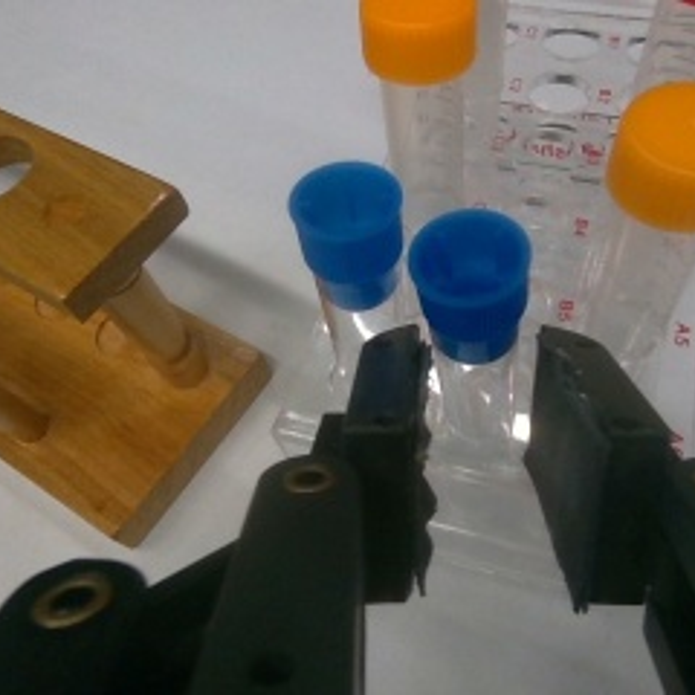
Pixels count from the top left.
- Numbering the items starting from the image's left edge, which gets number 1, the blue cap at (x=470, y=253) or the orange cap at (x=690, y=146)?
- The blue cap
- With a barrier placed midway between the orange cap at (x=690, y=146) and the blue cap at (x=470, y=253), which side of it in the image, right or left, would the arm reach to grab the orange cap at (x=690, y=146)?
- Right
